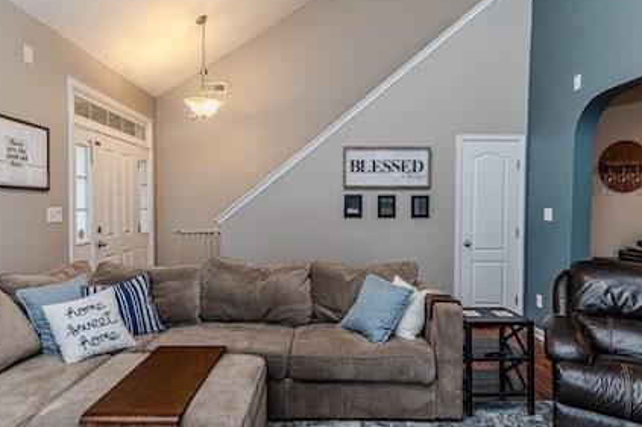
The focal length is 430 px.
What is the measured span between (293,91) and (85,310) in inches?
165

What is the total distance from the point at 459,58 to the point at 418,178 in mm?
1330

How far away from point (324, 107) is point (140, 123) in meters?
2.44

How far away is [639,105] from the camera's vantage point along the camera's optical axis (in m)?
4.83

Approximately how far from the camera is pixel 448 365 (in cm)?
264

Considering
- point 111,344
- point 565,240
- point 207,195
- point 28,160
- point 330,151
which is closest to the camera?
point 111,344

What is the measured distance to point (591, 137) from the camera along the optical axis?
385 cm

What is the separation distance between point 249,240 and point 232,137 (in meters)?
1.97

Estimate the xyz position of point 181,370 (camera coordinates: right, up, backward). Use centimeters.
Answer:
(-73, -82, -225)

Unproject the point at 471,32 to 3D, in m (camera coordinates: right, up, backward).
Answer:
(1.58, 1.90, -4.58)

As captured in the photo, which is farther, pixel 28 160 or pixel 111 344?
pixel 28 160

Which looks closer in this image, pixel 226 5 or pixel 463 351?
pixel 463 351

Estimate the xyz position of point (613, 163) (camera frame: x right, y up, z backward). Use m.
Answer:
(3.22, 0.55, -4.80)

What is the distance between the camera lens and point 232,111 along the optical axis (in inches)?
236

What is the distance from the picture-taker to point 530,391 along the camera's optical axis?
2.74m

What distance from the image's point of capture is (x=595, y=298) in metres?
2.68

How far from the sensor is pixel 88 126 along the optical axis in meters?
4.31

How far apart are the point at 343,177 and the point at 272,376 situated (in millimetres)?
2497

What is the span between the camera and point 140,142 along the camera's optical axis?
18.5 feet

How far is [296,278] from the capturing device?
128 inches

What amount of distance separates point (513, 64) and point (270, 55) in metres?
3.09

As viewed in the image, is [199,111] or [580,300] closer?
[580,300]

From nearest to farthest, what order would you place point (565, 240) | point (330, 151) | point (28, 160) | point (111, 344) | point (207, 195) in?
point (111, 344) < point (28, 160) < point (565, 240) < point (330, 151) < point (207, 195)
